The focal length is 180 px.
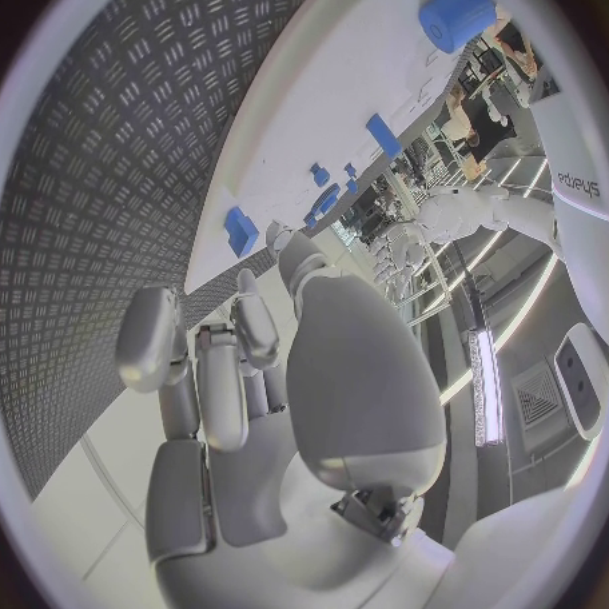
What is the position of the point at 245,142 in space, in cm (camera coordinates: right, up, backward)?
(-2.9, 6.5, -7.4)

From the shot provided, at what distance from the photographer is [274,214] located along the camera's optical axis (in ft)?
0.633

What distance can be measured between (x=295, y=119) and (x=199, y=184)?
0.061 meters

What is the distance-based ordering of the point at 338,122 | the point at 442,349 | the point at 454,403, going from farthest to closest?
the point at 442,349, the point at 454,403, the point at 338,122

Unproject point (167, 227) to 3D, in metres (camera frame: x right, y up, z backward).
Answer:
(-0.084, 0.038, -0.089)

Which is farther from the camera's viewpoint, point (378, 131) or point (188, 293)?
point (188, 293)

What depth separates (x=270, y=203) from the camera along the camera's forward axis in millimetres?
161

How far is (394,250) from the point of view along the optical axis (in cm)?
39.2

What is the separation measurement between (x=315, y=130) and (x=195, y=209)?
3.42 inches

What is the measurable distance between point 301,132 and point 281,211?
0.388 ft

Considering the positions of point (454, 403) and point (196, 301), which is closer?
point (196, 301)

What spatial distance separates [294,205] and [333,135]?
10.9cm

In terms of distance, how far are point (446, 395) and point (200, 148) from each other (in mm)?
2044

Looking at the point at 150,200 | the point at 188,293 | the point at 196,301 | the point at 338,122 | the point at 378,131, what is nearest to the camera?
the point at 150,200

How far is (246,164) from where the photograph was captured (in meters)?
0.080

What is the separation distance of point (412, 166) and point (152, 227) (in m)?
1.013

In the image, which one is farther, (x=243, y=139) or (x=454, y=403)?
(x=454, y=403)

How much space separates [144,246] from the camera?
81 millimetres

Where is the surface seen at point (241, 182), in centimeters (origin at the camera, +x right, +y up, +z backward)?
(-3.4, 5.3, -8.6)

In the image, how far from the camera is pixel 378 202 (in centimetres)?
174.1

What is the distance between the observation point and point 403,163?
0.702m

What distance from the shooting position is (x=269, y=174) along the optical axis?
10.0cm

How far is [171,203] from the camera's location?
3.09 inches
